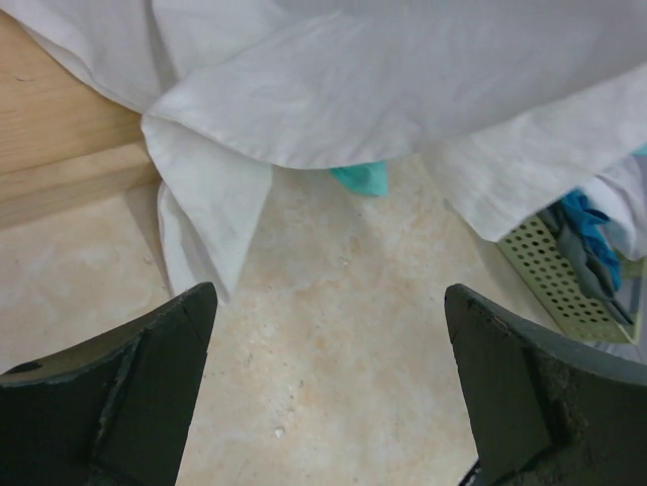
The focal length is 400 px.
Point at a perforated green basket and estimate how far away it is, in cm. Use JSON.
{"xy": [582, 318], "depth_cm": 56.4}
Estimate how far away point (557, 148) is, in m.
0.204
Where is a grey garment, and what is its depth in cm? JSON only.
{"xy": [593, 277], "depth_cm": 48.6}
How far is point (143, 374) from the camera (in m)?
0.093
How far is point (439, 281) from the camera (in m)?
0.488
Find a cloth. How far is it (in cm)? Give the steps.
Position in the image: (367, 179)
Opposite edges: (339, 180), (388, 177)
Apparent size = √((388 − 339)² + (180 − 177)²) = 49 px
Actual size ≈ 5.6 cm
Distance from the camera = focal length × actual size / apparent size = 400 × 5.6 / 49 = 45.7 cm
